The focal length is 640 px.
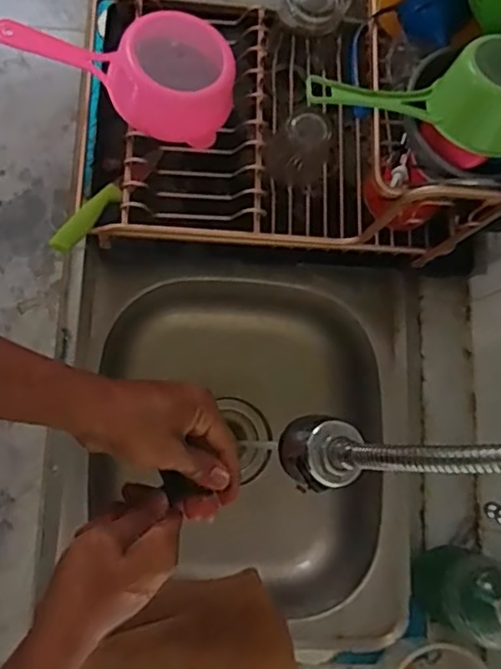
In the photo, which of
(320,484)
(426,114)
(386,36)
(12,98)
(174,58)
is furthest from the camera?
(12,98)

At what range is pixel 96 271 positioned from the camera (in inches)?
27.05

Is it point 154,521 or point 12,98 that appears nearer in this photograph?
point 154,521

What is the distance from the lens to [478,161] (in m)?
0.49

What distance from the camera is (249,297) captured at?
76.7cm

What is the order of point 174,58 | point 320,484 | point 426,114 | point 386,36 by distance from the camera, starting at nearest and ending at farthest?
point 320,484 < point 426,114 < point 386,36 < point 174,58

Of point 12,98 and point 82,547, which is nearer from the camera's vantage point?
point 82,547

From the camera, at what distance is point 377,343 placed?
2.406 feet

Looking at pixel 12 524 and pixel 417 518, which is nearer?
pixel 12 524

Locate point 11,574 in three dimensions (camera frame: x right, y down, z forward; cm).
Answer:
(-23.5, 23.4, 62.4)

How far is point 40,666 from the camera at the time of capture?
0.43 m

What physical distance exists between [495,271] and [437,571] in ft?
1.03

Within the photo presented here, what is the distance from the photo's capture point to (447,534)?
2.294 ft

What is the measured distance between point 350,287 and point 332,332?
0.205 feet

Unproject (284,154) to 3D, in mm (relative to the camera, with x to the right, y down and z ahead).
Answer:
(34, -184, 650)

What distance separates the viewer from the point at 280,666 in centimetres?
62.7

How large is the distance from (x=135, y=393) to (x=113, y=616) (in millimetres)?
157

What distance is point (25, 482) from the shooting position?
0.64 meters

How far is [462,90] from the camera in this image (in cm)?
47.4

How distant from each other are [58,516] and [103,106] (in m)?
0.43

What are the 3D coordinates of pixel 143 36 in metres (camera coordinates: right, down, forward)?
(-0.102, -0.285, 0.593)

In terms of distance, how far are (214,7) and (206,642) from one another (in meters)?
0.66

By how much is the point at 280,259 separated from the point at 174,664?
1.350 feet
